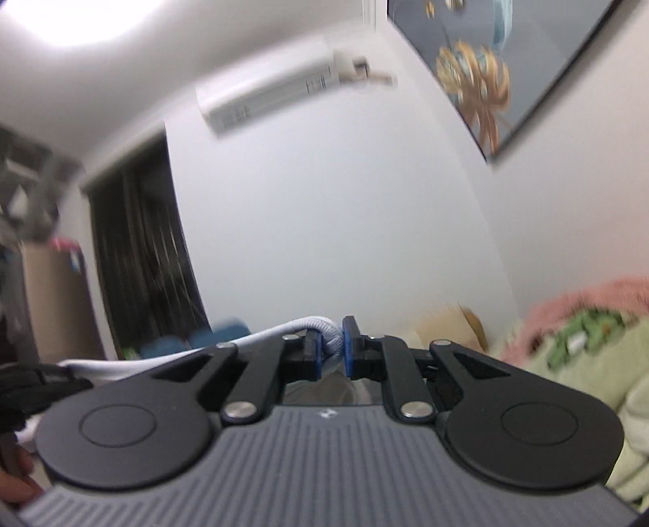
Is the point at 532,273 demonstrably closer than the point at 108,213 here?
Yes

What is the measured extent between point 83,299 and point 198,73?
1.702 m

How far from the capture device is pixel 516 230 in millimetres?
1099

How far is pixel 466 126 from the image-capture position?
3.875 feet

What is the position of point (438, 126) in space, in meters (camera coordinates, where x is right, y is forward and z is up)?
(0.591, 1.470, 0.684)

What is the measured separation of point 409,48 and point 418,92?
10.91 inches

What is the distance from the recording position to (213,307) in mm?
1511

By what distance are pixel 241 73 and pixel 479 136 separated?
1310 mm

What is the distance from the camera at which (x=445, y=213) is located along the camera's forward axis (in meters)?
1.411

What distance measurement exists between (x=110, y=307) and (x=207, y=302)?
91.1 cm

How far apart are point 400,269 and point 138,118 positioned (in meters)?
1.969

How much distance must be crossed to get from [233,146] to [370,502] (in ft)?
5.871

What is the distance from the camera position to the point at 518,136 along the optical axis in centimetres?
84.7

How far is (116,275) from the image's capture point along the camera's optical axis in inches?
67.56

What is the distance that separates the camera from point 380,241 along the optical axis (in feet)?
4.708

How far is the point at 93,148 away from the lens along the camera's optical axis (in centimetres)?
164.2

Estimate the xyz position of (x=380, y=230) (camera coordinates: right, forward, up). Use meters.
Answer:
(0.246, 1.442, 0.107)

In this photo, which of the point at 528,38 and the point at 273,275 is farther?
the point at 273,275

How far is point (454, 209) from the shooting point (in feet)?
4.616

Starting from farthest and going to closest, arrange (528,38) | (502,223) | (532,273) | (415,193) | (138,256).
(138,256), (415,193), (502,223), (532,273), (528,38)

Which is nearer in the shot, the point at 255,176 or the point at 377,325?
the point at 377,325

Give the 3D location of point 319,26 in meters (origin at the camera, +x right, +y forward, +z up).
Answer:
(-0.063, 1.534, 1.444)

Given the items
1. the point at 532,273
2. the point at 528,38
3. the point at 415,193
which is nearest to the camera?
the point at 528,38
